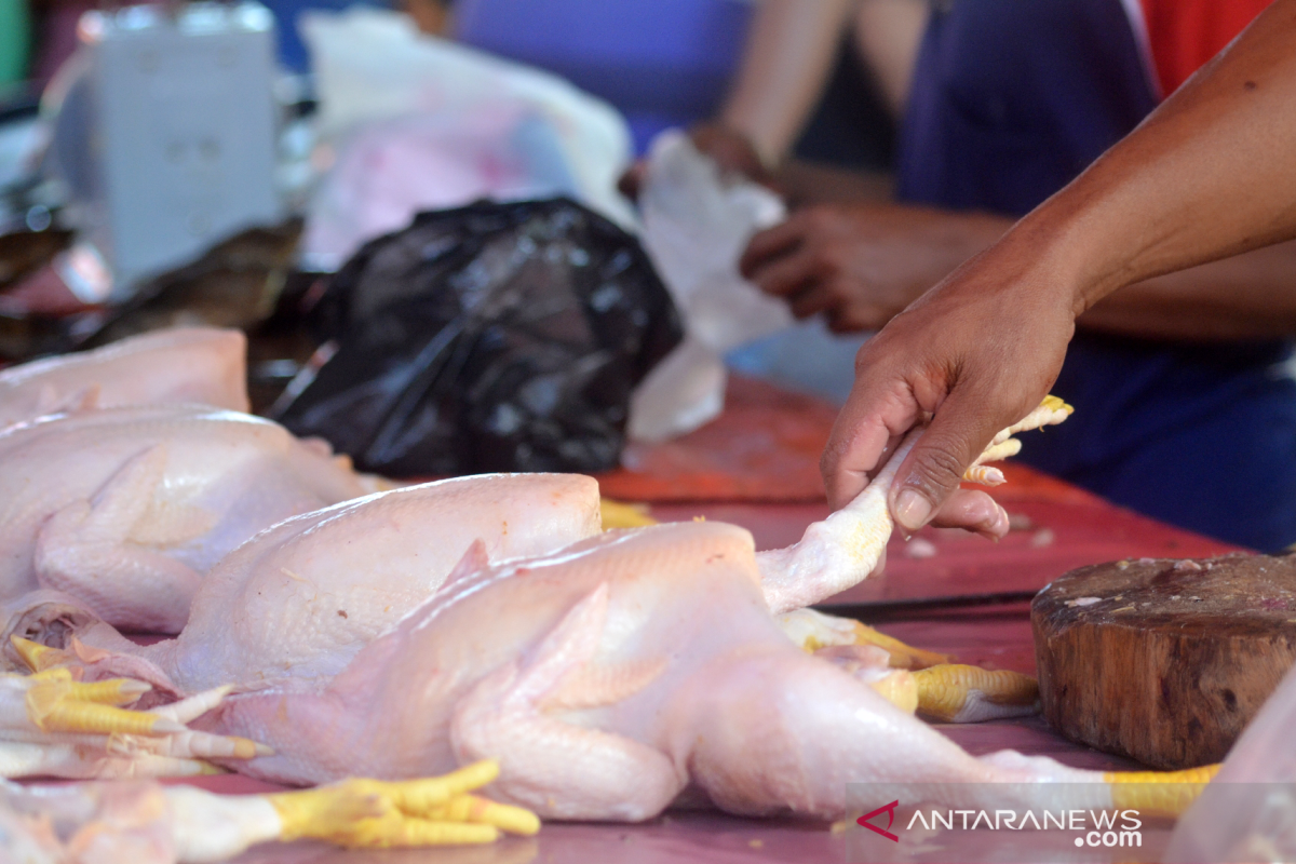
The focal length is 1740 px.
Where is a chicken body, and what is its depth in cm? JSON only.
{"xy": [604, 692], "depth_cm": 56.8}
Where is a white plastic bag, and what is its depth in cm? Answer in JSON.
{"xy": [443, 131], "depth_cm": 180.2}
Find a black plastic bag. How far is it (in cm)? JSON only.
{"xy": [488, 342], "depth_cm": 107.3}
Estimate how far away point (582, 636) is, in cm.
56.5
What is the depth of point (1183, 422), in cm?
116.4
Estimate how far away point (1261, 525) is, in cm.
112.4
